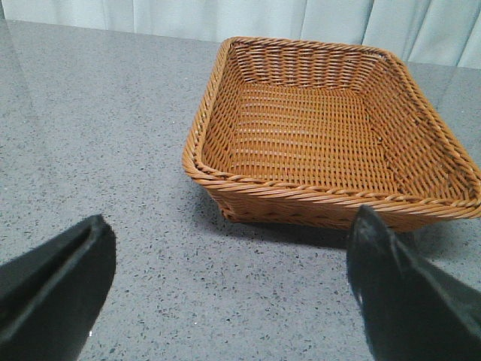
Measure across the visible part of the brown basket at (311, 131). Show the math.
Actual span ≈ 24.3 cm
Edges: (192, 125), (459, 143)
Span in the image = √((459 − 192)² + (143 − 125)²) = 268 px
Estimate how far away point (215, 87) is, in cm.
39.8
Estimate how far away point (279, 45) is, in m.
0.531
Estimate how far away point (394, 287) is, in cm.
8.3
